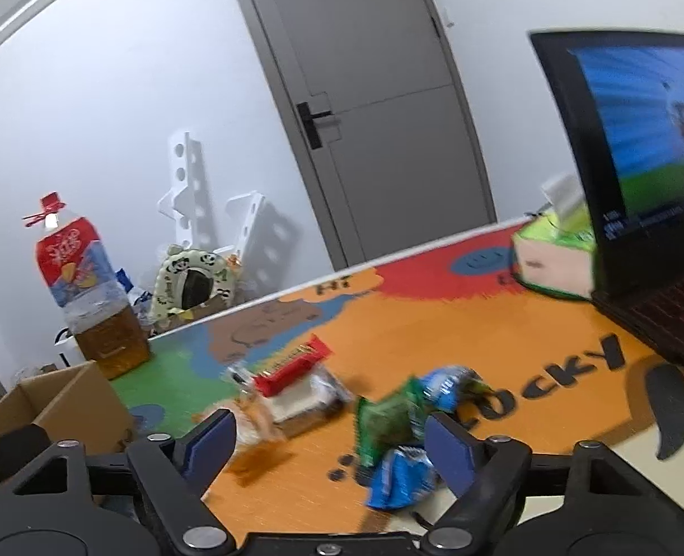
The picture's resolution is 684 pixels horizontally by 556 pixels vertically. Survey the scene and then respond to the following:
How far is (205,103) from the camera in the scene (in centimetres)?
181.4

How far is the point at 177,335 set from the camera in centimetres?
64.4

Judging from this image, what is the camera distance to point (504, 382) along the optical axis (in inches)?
11.92

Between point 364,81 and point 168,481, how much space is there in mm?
2013

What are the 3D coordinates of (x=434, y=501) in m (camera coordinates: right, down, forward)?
(0.057, 0.132, 0.221)

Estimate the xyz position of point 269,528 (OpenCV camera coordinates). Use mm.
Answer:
(-47, 163, 236)

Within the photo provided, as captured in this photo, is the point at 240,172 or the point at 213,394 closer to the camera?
the point at 213,394

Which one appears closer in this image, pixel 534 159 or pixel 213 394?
pixel 213 394

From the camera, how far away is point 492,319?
391mm

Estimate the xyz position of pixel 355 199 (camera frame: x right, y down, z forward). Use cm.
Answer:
(6.4, -38.3, 200.8)

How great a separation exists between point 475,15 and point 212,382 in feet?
5.30

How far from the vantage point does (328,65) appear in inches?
70.60

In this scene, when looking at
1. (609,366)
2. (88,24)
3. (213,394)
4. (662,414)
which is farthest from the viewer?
(88,24)

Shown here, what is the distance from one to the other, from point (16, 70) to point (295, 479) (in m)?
2.63

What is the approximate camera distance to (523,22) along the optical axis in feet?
3.47

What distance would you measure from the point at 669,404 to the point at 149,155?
7.062 ft

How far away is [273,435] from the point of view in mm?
314

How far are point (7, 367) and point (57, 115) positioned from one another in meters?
1.74

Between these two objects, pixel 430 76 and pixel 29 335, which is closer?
pixel 430 76

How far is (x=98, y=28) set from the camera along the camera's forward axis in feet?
5.31

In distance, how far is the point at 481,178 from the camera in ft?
6.52

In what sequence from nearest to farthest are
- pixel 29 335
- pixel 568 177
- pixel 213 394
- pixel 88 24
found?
pixel 568 177
pixel 213 394
pixel 88 24
pixel 29 335

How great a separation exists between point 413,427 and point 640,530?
0.740 feet
